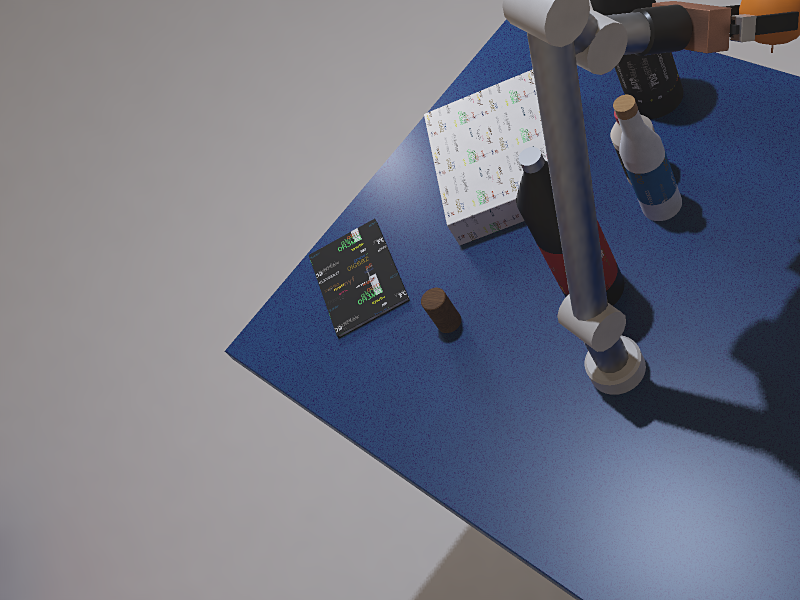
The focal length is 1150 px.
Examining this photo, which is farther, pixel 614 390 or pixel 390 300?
pixel 390 300

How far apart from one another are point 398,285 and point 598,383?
1.331 ft

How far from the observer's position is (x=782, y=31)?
52.95 inches

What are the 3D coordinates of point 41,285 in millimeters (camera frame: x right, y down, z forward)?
(-1146, -46, 3683)

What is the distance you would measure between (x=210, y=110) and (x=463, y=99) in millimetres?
2046

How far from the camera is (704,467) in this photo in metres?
1.475

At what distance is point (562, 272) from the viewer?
1.595 metres

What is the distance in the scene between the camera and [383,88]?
139.21 inches

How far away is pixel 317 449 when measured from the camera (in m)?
2.893

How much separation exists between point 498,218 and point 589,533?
539 mm

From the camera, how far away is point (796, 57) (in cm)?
295.8

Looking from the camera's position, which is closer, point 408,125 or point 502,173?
point 502,173

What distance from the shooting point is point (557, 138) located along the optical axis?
1.258 meters

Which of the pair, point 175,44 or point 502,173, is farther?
point 175,44

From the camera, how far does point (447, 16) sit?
3599 mm

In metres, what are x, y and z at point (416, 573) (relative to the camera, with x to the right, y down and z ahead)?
(0.037, 0.616, 2.594)

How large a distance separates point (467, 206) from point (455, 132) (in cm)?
16.5
